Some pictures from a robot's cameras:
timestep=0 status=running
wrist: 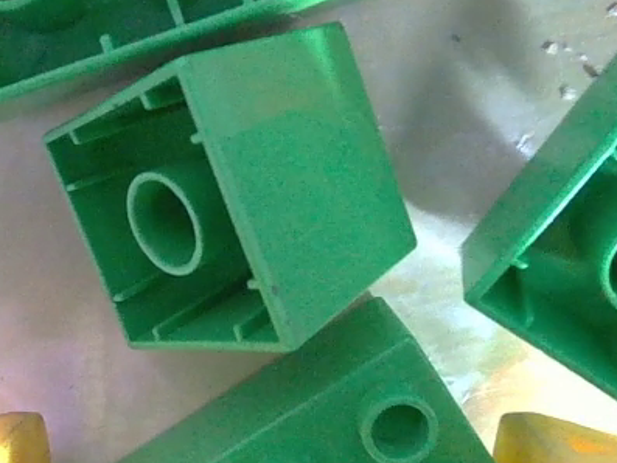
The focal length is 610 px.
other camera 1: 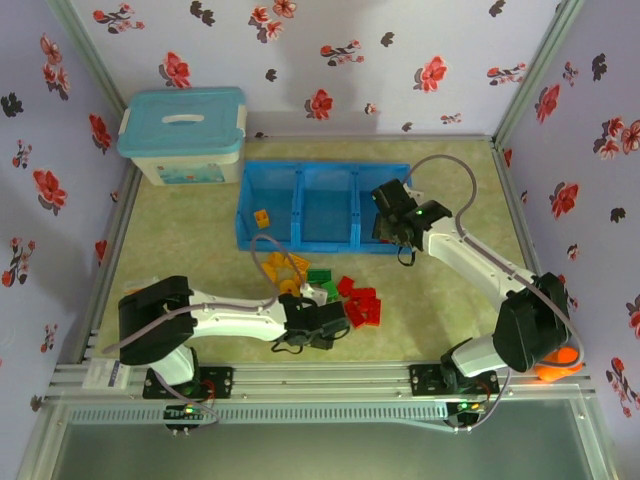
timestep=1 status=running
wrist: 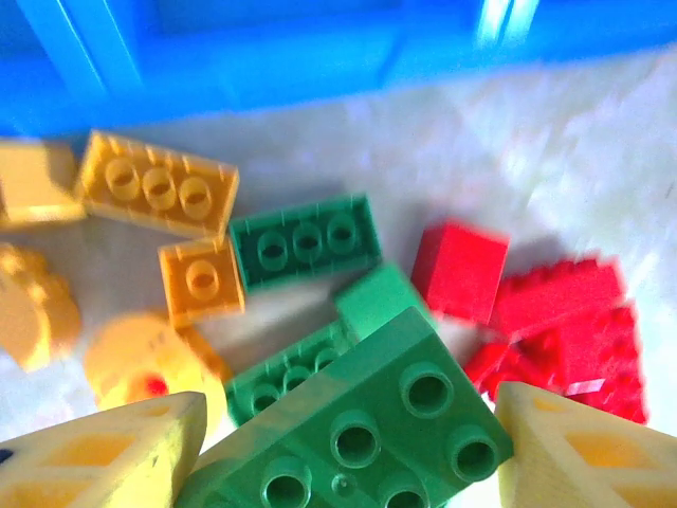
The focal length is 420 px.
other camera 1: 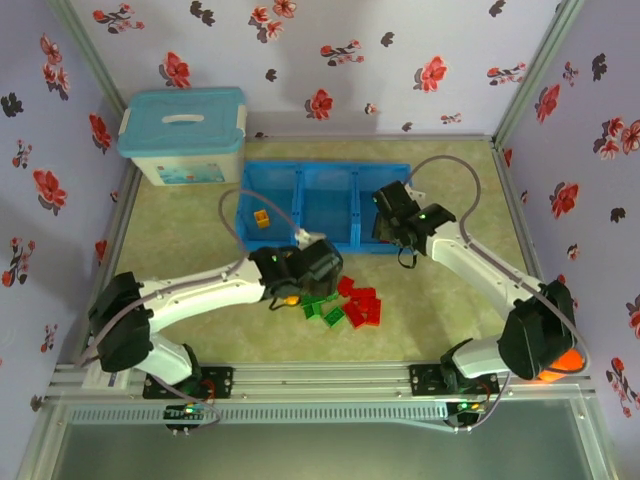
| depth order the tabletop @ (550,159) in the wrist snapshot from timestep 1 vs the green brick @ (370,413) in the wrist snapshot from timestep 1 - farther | the tabletop |
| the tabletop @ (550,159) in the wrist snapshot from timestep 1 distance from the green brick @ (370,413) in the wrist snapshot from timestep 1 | 21 cm |
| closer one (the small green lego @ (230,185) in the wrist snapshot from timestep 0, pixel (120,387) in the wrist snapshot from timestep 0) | the small green lego @ (230,185) in the wrist snapshot from timestep 0 |
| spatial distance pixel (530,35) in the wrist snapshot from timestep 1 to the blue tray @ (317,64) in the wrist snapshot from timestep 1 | 9 cm |
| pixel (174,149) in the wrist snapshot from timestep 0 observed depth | 9 cm |
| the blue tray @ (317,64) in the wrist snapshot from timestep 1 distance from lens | 16 cm |
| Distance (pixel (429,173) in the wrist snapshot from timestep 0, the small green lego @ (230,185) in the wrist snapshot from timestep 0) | 4 cm |
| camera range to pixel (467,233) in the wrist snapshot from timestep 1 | 19 cm |
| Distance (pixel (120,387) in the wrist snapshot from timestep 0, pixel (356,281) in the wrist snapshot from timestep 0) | 4 cm |
